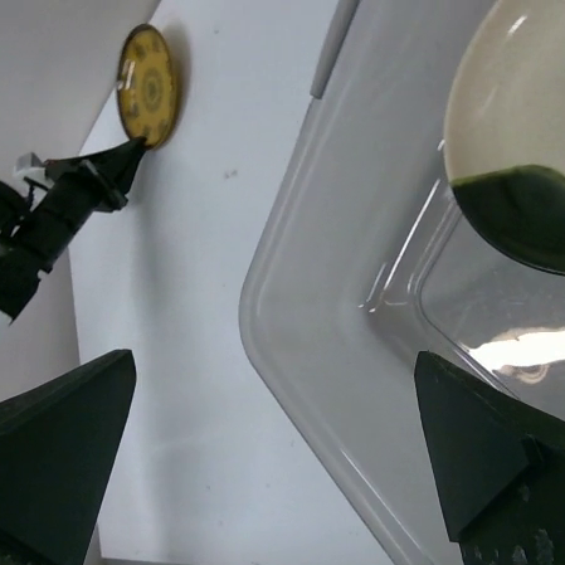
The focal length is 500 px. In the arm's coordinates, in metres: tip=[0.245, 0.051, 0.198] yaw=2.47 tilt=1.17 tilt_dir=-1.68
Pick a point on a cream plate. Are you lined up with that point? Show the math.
Cream plate: pixel (564, 118)
Where the gripper would land if lowered vertically: (554, 341)
Gap right in the image ~ 0.023 m
Gap up in the image ~ 0.104 m
Image right, in the arm's axes = (cos(yaw), sin(yaw)) = (cos(2.47), sin(2.47)) = (-0.783, 0.622)
Image up, in the arm's axes = (-sin(yaw), cos(yaw)) = (-0.622, -0.783)
Move = gap right * image right + gap up * image up = 0.023 * (-0.783, 0.622) + 0.104 * (-0.622, -0.783) = (-0.083, -0.067) m
Goal = tip + move = (0.245, 0.051) + (-0.083, -0.067) = (0.162, -0.016) m
Length of the move = sqrt((-0.083)**2 + (-0.067)**2) = 0.107 m
Lined up (within 0.02 m)? 0.107 >= 0.02, so no
